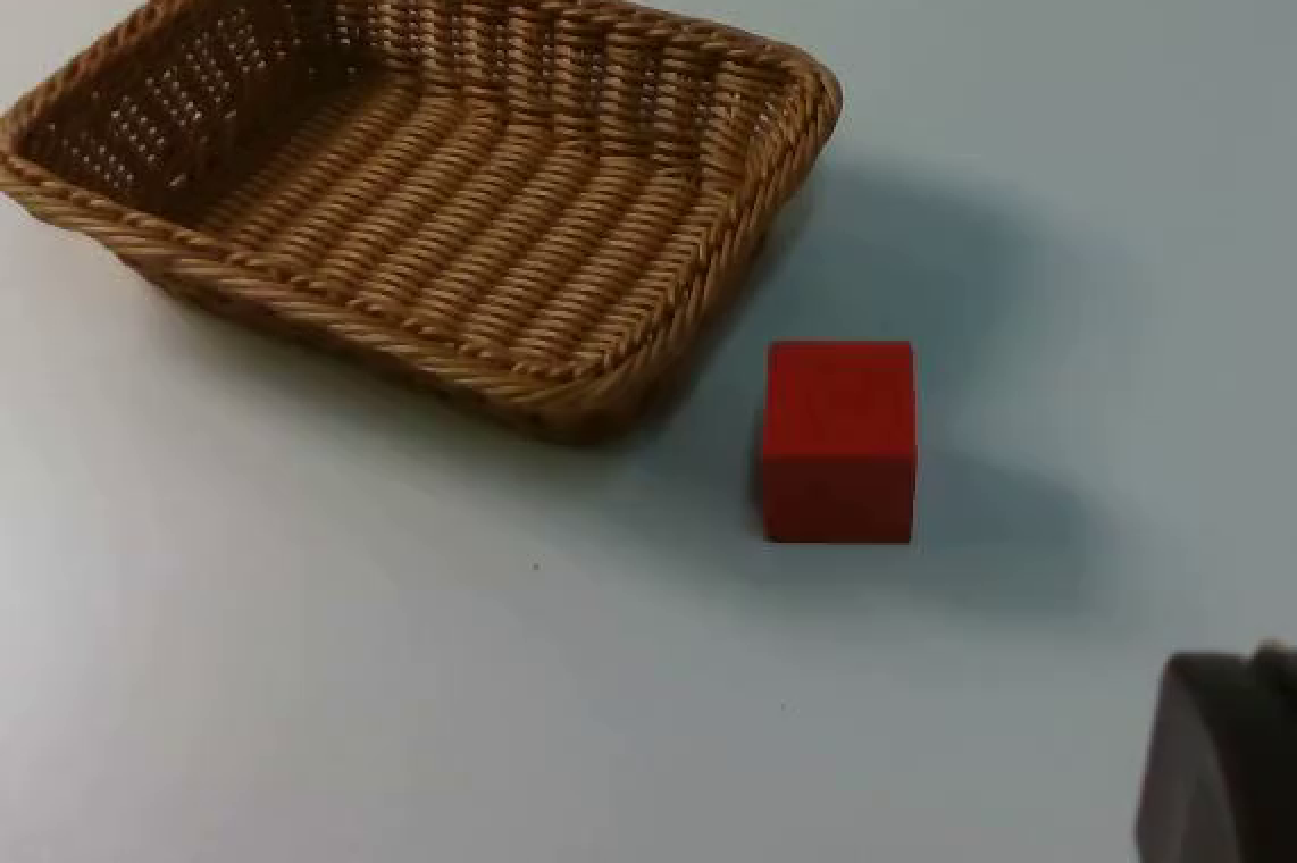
depth order the basket vs the cube - farther = the basket
the cube - width = 48 millimetres
